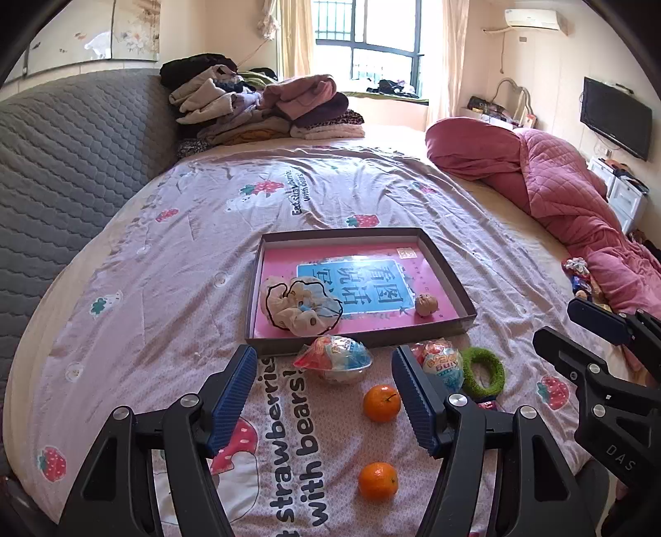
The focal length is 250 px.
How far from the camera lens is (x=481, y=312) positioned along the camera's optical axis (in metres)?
0.35

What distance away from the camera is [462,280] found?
40.2cm

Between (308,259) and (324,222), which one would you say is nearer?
(308,259)

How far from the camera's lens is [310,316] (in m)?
0.30

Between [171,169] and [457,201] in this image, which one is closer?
[457,201]

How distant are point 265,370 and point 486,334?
309 millimetres

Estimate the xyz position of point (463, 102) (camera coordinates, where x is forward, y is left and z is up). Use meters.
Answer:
(2.185, -1.662, 2.199)

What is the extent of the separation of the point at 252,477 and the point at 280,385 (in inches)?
4.35

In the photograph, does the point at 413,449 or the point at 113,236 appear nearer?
the point at 413,449

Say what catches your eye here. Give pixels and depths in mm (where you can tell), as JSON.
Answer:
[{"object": "shallow grey box", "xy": [448, 269], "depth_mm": 379}, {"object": "bed", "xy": [173, 248], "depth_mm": 448}, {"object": "small round beige ball", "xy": [425, 304], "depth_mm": 323}, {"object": "cream scrunchie", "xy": [301, 305]}]

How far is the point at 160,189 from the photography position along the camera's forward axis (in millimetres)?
656

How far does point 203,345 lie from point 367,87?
10.529 feet

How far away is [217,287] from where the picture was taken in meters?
0.37

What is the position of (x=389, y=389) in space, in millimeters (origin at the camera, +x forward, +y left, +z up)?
(235, -63, -106)

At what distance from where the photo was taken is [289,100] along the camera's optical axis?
3.273ft

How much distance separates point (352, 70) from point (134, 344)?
3568 mm

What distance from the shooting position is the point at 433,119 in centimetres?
228.6

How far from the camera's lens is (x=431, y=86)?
7.116 ft
